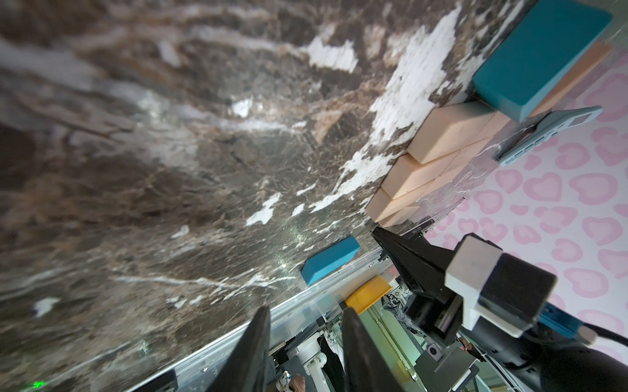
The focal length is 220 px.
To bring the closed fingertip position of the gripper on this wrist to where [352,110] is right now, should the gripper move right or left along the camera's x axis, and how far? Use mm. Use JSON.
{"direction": "right", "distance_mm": 18}

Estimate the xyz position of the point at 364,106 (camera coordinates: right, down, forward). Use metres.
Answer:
(0.024, -0.035, 0.092)

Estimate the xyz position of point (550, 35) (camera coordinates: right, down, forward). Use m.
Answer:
(0.120, -0.073, 0.107)

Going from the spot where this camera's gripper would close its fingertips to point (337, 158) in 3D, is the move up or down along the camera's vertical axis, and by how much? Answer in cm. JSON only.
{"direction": "up", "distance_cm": 6.8}

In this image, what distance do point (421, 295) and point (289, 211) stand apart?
0.630ft

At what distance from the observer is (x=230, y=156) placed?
0.234 feet

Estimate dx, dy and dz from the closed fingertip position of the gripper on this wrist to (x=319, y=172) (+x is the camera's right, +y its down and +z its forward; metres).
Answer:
(0.006, -0.061, 0.013)

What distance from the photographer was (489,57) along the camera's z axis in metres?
0.121

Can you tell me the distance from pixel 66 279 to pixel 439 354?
44.96 inches

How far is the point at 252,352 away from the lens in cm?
7.2

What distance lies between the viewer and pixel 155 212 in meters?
0.071

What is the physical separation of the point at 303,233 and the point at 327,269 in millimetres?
77

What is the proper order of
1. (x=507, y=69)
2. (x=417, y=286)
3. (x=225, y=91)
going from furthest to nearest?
1. (x=417, y=286)
2. (x=507, y=69)
3. (x=225, y=91)

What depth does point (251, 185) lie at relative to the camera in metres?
0.087

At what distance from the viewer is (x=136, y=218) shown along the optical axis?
0.226ft

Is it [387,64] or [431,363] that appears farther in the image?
[431,363]

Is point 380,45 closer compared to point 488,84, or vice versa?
point 380,45

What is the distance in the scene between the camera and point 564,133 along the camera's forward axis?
0.520m

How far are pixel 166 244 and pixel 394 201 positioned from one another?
149 mm

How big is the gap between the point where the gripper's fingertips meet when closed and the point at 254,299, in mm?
126

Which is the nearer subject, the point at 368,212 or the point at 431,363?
the point at 368,212

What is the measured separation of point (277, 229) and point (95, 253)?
0.253 feet

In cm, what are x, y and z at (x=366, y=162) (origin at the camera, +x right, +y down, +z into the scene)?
(3.5, -1.9, 13.0)

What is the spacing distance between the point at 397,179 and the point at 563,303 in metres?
0.792

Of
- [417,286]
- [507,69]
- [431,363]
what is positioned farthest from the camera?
[431,363]

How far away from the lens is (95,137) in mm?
48

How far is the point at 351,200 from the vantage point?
0.162 meters
